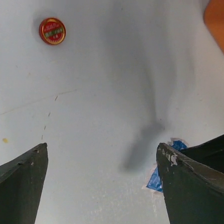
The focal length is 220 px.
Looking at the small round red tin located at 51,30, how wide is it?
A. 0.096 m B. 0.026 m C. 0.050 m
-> B
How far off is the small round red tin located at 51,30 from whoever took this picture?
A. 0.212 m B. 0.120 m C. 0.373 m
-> A
